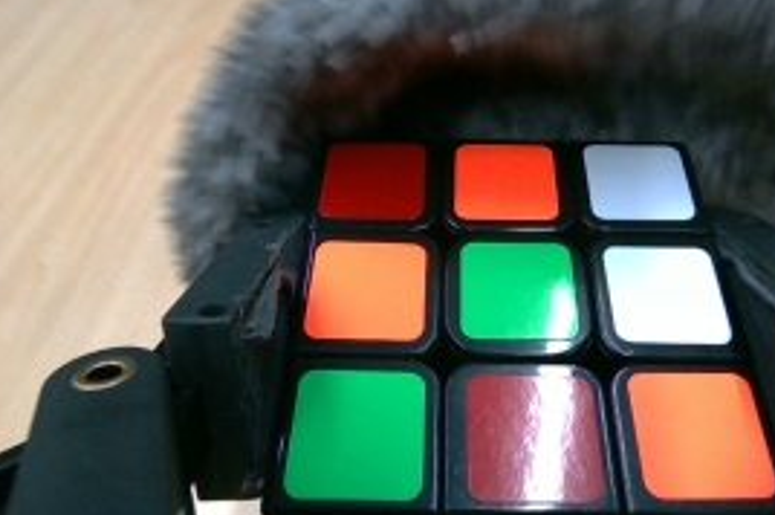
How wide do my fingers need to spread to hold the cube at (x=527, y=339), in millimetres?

19

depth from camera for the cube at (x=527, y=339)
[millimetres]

84

